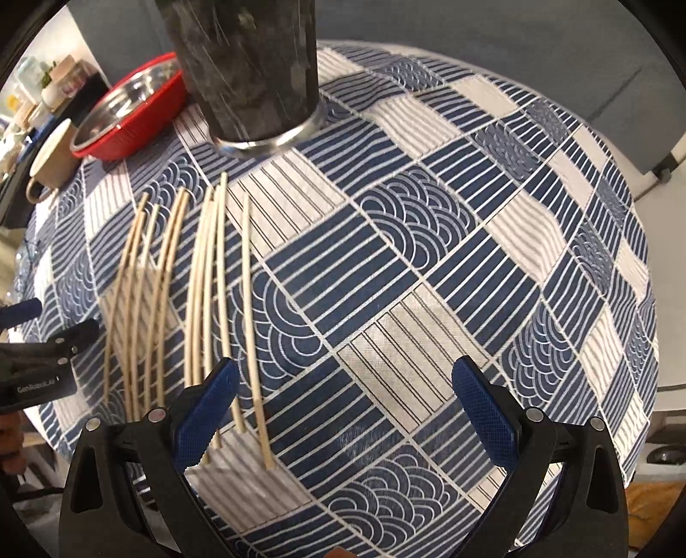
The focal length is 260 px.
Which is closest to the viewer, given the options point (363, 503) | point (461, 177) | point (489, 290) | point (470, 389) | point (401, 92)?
point (470, 389)

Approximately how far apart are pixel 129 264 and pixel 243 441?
0.17 metres

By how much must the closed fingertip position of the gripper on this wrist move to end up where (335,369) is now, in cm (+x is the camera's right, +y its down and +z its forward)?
(-0.5, 1.4, 2.4)

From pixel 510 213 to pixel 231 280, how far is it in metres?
0.23

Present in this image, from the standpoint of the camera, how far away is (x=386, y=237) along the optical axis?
176 millimetres

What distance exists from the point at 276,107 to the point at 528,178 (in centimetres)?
23.8

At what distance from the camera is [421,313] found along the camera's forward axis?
0.16 metres

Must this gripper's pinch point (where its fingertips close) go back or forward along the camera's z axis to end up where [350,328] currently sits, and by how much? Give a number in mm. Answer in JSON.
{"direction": "forward", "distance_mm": 30}

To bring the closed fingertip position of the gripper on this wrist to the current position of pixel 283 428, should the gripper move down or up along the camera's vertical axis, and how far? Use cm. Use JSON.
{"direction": "down", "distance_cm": 5.1}

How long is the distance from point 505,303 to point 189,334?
0.22 meters

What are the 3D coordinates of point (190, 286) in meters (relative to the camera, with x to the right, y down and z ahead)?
(-0.105, 0.000, 0.162)

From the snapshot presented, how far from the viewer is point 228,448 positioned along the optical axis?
137mm

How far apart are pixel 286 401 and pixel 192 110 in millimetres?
306

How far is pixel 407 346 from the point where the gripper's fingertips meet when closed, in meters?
0.05

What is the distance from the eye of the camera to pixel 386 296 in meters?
0.17

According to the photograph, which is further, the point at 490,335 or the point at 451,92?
the point at 451,92

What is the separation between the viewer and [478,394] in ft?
0.27

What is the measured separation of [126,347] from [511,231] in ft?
1.06

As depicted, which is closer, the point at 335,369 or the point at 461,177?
the point at 335,369

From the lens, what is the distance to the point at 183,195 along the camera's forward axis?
183mm

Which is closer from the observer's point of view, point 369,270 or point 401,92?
point 369,270

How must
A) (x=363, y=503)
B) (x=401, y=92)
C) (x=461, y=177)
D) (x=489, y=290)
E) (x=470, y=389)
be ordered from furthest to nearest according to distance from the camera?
(x=401, y=92) > (x=461, y=177) > (x=489, y=290) > (x=363, y=503) > (x=470, y=389)

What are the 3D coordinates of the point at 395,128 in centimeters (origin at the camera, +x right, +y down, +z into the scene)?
(4.9, -14.2, 20.5)

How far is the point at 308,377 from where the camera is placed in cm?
15.2

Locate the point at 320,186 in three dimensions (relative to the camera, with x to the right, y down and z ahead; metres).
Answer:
(-0.016, -0.073, 0.186)

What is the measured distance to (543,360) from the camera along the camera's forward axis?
6.04 inches

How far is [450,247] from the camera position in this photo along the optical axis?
6.89 inches
